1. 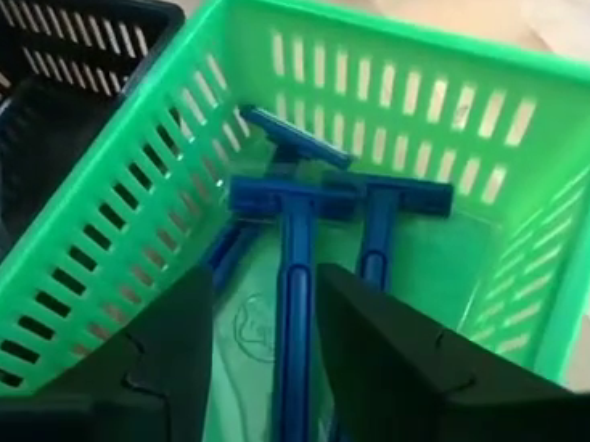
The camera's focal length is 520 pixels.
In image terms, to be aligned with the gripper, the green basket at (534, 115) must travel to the left.
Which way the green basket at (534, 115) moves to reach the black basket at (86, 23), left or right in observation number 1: left.
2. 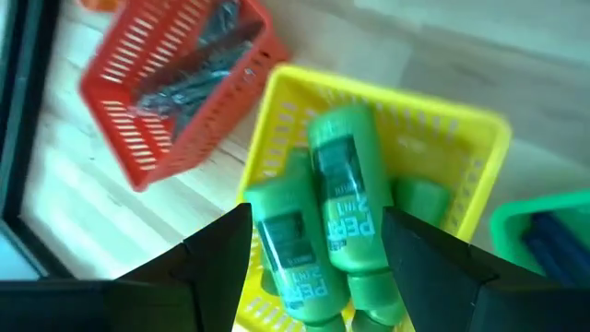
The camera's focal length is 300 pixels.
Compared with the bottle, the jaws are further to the left in the image.
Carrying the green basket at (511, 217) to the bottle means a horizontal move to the left in the frame.
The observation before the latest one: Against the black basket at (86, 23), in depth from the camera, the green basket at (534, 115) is closer.
